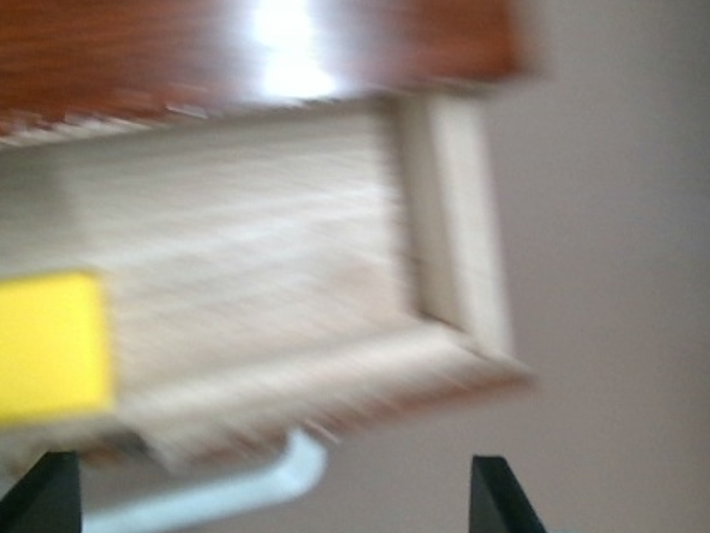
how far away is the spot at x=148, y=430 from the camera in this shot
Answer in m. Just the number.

0.26

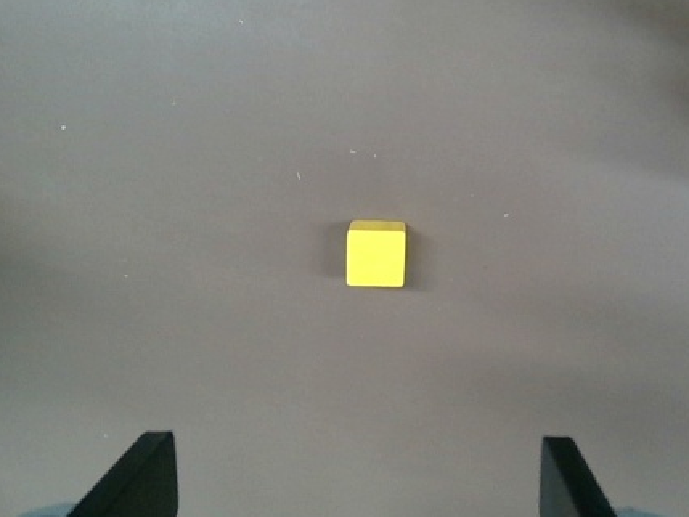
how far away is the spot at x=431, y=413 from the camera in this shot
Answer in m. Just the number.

0.61

